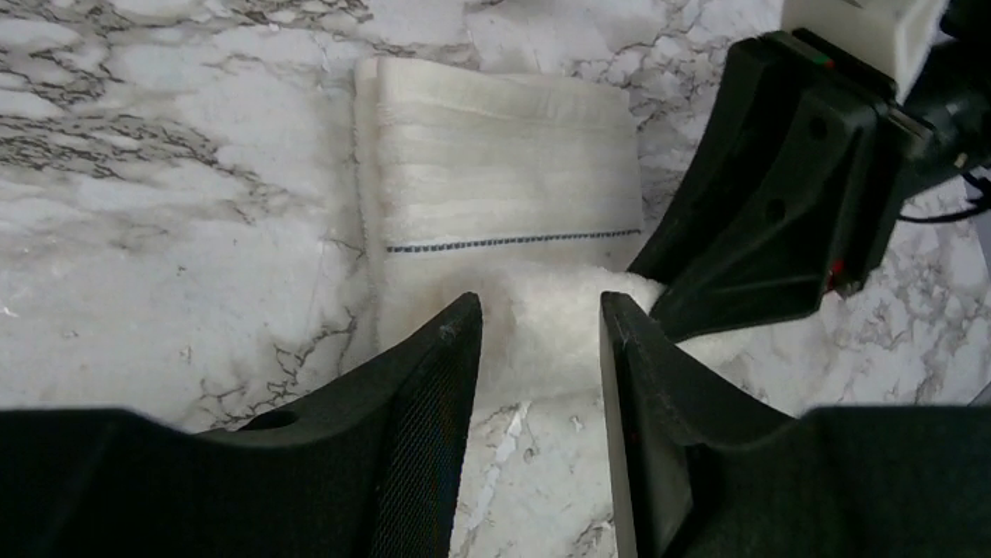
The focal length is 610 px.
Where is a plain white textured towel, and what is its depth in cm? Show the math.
Position in the image: (499, 185)
Endpoints: (491, 76), (528, 398)
Span in the image = √((528 - 491)² + (398 - 76)²) = 324 px
Real span ≈ 14.0 cm
Distance = focal length × real span / span in the image = 610 × 14.0 / 324 = 26.4 cm
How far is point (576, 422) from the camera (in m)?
0.291
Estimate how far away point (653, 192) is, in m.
0.355
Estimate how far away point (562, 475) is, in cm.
28.1
